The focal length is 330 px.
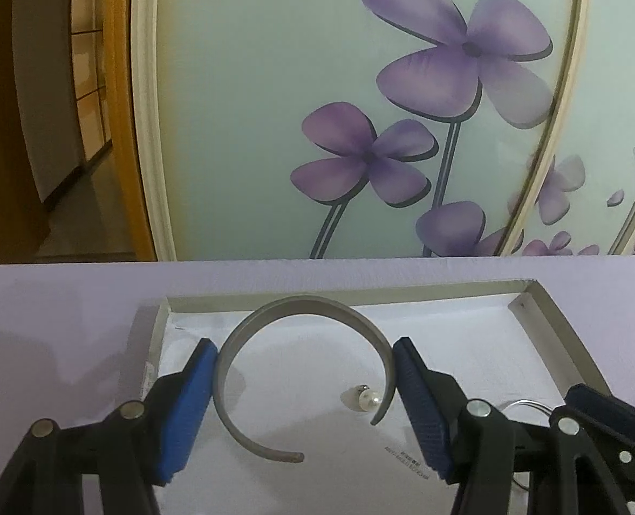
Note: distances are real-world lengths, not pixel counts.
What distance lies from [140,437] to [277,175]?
1.777 feet

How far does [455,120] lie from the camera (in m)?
0.549

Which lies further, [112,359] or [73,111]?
[73,111]

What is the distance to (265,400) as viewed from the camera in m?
0.170

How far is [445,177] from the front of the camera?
0.629 m

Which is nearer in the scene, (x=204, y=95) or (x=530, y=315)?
(x=530, y=315)

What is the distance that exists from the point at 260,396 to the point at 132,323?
10.4 centimetres

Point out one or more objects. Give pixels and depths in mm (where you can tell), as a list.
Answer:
- tray [545,320]: 229 mm
- lilac table [10,342]

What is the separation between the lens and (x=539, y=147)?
60.7 cm

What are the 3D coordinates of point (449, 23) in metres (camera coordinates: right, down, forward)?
(0.228, -0.396, 0.426)

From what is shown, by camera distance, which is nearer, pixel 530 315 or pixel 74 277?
pixel 74 277

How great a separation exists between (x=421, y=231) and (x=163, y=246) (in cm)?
54.2

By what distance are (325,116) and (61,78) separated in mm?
2046

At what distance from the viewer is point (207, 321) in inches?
7.84

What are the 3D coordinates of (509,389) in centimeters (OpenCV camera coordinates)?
(13.4, 9.1, 18.8)

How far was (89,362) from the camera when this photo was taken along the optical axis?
0.168 metres

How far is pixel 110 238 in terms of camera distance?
145.2 centimetres

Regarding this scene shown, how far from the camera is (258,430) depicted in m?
0.155
